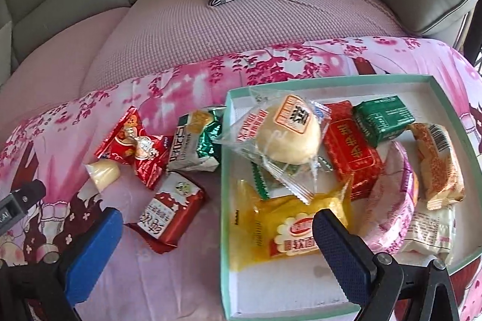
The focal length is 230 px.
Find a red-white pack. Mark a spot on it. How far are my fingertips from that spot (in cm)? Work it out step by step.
Where the fingertips would meet: pixel (217, 205), depth ≈ 12.9 cm
Red-white pack: pixel (171, 213), depth ≈ 19.9 cm
Ahead = object depth - fingertip depth = 19.9 - 12.9 = 7.0 cm
Right of the fingertips ≈ -4.2 cm
Down from the fingertips ≈ 2.8 cm
Total distance = √(ahead² + right² + down²) = √(7.0² + (-4.2)² + 2.8²) = 8.6 cm
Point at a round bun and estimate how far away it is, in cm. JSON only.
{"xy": [288, 133], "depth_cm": 16.0}
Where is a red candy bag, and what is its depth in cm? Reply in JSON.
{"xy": [134, 146], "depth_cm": 23.9}
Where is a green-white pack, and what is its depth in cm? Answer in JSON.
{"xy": [193, 146], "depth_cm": 21.4}
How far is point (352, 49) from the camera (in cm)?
27.6
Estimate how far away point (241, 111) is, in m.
0.269
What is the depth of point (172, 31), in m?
0.409
